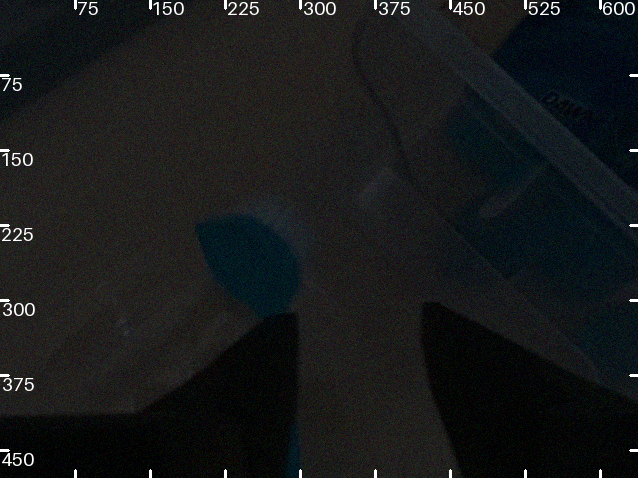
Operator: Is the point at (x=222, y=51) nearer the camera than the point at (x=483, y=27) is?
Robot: yes
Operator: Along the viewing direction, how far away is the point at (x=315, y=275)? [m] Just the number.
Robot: 0.228
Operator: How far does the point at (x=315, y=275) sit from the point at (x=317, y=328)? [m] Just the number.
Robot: 0.028
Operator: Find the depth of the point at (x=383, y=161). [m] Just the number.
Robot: 0.256
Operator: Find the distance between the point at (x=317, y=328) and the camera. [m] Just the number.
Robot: 0.221
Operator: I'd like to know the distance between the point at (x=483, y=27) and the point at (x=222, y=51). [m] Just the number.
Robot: 0.181
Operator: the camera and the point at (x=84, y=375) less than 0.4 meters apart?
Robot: yes
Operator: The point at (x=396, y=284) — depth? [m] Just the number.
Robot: 0.234
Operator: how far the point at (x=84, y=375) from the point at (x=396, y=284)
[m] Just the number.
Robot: 0.160
